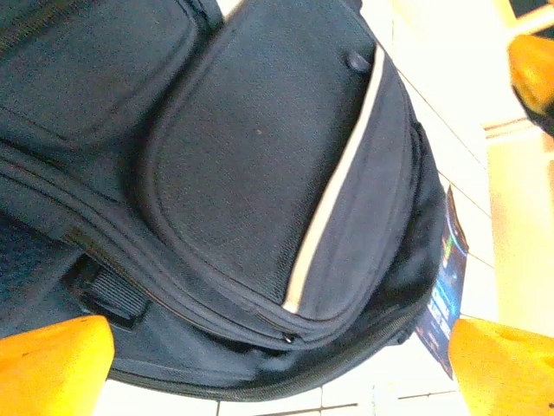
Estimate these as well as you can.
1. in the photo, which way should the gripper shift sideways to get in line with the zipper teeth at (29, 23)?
left
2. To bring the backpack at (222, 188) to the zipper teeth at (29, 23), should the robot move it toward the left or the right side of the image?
left
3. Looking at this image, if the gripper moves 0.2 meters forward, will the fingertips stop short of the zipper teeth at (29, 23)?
no
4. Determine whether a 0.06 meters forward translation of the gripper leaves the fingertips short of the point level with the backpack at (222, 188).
yes
